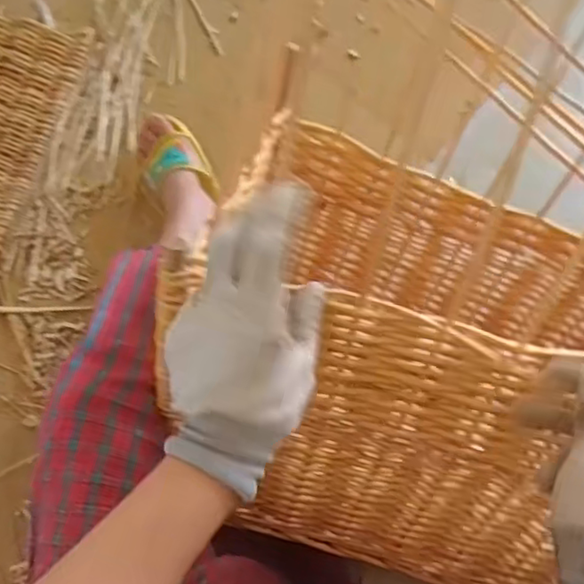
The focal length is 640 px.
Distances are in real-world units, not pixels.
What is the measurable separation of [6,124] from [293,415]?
2.593ft

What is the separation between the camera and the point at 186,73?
40.69 inches

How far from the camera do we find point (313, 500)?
0.609 metres

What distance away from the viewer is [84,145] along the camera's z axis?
970mm

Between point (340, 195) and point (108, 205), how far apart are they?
37.3cm

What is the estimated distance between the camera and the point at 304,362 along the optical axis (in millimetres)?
387

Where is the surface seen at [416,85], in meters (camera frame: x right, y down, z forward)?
(0.186, -0.299, 1.076)

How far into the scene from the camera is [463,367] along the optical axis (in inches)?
18.35

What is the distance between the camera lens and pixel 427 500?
0.569 m

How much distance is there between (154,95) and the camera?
39.67 inches

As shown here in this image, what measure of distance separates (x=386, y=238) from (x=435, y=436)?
1.038ft

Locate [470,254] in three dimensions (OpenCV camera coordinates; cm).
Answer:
(20.5, -3.4, 77.8)

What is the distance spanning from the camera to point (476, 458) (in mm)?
524

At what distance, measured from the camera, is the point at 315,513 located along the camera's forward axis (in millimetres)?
623

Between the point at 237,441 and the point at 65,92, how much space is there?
0.789 m

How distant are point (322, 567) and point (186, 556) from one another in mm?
462

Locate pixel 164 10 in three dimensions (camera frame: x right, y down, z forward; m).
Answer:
(-0.200, -0.413, 1.074)

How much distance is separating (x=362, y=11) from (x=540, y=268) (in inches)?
20.97
